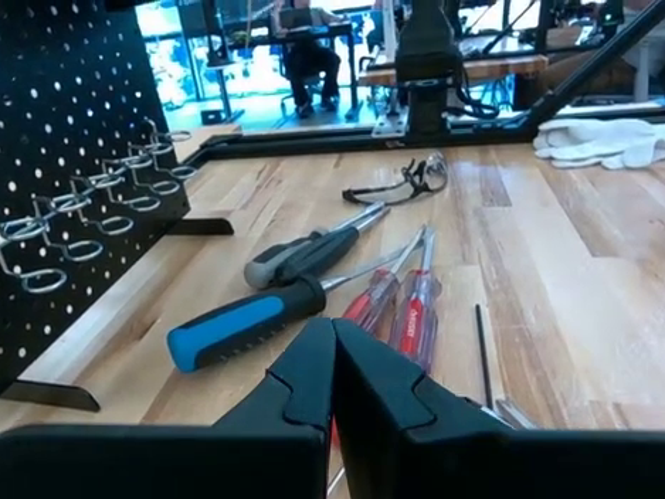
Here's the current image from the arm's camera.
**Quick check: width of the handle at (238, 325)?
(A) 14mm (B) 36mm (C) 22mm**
(B) 36mm

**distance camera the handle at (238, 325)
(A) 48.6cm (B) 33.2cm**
(B) 33.2cm

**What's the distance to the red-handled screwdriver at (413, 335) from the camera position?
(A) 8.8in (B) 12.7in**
(B) 12.7in

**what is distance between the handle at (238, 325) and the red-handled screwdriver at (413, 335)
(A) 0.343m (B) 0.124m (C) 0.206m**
(B) 0.124m

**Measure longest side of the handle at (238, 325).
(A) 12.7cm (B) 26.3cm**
(A) 12.7cm

